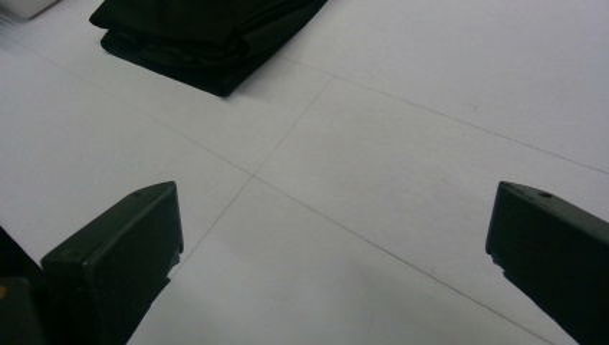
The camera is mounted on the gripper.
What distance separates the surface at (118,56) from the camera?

264 millimetres

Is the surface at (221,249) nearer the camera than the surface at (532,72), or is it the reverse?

the surface at (221,249)

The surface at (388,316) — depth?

139 millimetres

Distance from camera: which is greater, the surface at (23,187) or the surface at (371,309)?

the surface at (23,187)

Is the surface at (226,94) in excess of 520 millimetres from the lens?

no

